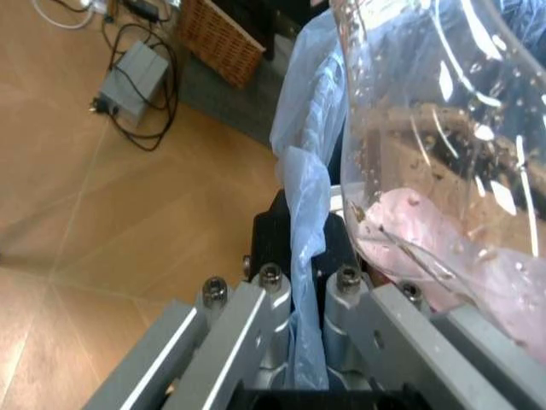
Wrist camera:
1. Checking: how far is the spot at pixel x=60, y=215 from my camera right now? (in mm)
Around 752 millimetres
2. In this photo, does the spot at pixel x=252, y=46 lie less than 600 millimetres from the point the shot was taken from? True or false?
False
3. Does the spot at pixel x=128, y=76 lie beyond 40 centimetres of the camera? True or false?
True
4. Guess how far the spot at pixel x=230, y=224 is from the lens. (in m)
Around 0.998 metres
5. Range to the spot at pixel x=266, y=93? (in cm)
Around 117.0 centimetres
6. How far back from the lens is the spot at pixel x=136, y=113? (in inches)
Around 36.9 inches
